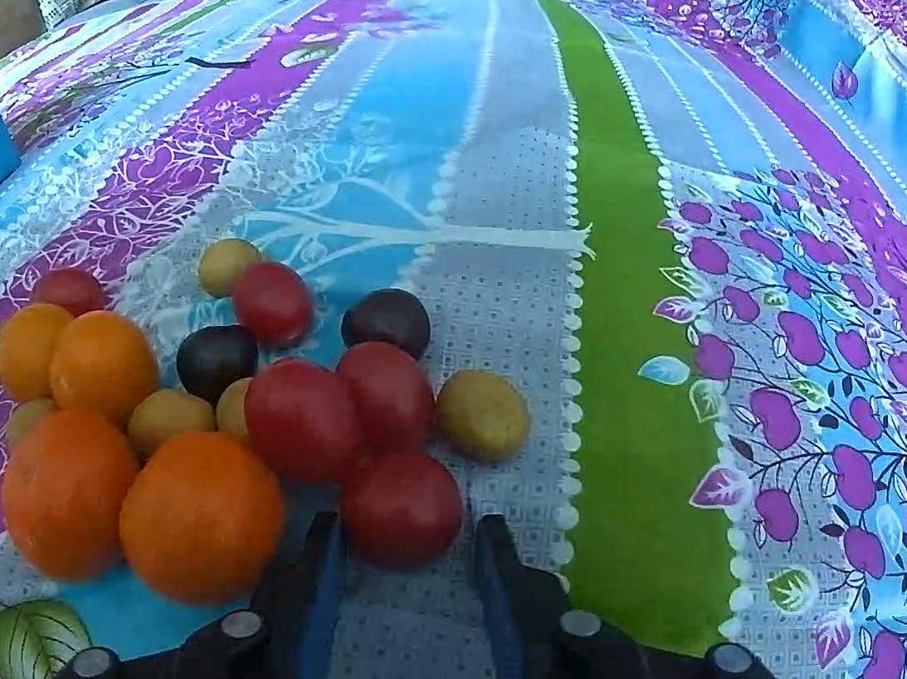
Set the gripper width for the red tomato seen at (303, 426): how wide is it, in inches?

1.0 inches

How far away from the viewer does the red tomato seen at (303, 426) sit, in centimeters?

11.0 centimeters

